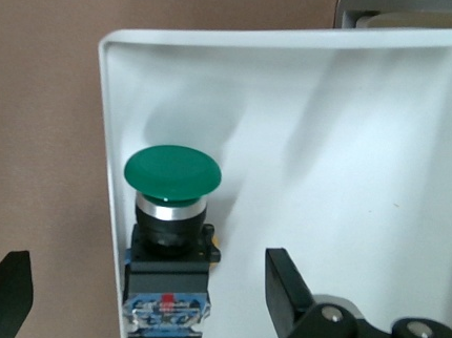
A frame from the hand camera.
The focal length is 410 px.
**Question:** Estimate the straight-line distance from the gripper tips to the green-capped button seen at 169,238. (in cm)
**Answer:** 1.6

